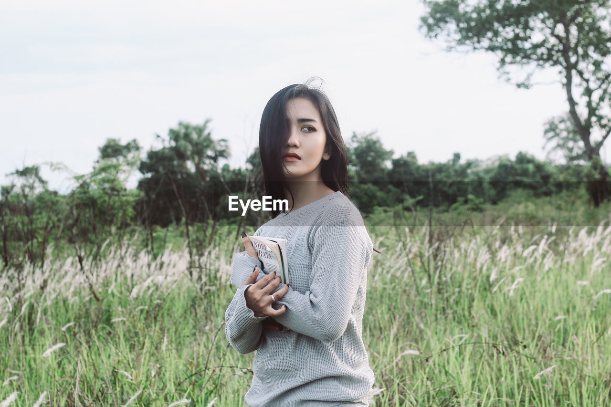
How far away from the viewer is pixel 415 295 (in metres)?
3.43

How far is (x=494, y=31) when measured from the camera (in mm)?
19062

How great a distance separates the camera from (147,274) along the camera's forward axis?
397 cm

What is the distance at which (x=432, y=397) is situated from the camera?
2389 millimetres

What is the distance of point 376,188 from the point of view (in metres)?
13.4

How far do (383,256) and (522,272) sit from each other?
1349mm

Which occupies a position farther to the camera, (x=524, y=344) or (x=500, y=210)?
(x=500, y=210)

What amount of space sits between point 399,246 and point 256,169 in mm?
1453

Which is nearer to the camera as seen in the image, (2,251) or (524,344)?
(524,344)

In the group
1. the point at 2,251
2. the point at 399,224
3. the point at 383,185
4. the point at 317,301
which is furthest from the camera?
the point at 383,185

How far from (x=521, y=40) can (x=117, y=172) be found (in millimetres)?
18425

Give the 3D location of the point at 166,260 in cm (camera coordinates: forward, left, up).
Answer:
(408, 120, -50)

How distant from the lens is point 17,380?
2729 millimetres

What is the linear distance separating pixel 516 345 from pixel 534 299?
3.33 feet

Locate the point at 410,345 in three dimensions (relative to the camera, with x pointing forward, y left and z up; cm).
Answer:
(289, -65, -87)

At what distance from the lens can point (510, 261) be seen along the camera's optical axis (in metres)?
5.06

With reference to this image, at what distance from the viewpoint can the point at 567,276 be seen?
4551mm

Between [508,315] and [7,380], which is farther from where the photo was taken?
[508,315]

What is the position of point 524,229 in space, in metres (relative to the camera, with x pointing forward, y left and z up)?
(7.68, -3.57, -0.43)

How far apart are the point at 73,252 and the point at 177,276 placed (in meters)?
2.57

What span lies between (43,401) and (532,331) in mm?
2927

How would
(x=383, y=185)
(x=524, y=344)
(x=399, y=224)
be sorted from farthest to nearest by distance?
(x=383, y=185)
(x=399, y=224)
(x=524, y=344)

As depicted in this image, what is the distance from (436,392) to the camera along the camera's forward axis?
2.41 meters
